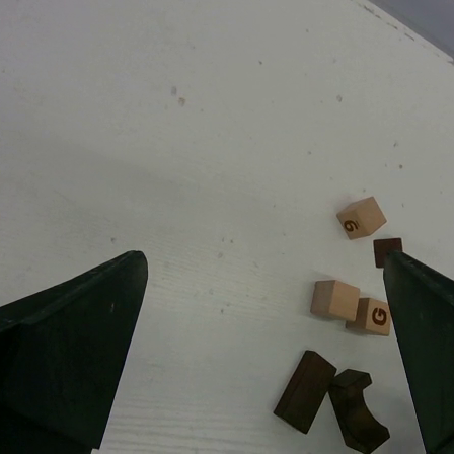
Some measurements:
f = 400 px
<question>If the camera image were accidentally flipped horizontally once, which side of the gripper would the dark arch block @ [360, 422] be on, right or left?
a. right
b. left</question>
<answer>b</answer>
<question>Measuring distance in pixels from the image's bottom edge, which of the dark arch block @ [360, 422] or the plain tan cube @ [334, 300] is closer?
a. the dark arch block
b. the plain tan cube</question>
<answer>a</answer>
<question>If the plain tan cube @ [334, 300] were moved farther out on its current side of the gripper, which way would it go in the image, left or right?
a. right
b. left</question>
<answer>a</answer>
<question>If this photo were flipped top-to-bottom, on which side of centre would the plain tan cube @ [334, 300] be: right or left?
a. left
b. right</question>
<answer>b</answer>
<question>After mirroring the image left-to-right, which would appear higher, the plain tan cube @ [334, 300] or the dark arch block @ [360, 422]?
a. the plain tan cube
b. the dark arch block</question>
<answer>a</answer>
